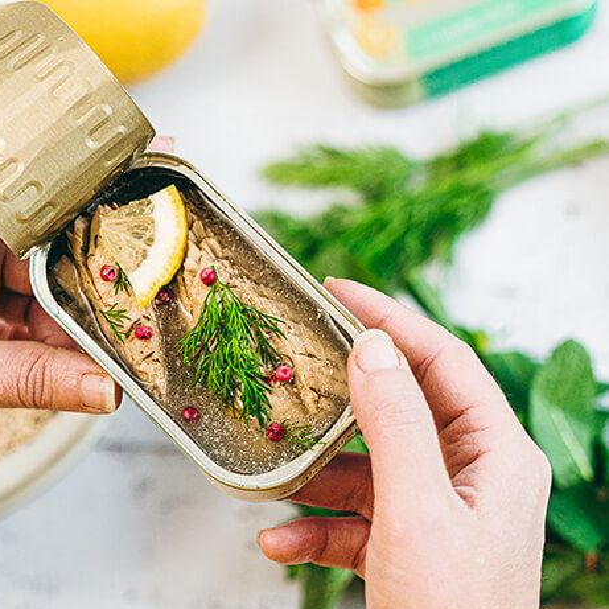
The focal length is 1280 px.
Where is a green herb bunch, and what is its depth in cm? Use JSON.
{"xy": [234, 352], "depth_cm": 38.4}
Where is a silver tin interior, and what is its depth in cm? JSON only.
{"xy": [190, 448], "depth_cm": 38.1}
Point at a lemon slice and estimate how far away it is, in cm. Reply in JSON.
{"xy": [147, 241], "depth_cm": 39.5}
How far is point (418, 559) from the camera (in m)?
0.357
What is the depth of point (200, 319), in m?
0.393
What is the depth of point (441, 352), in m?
0.401
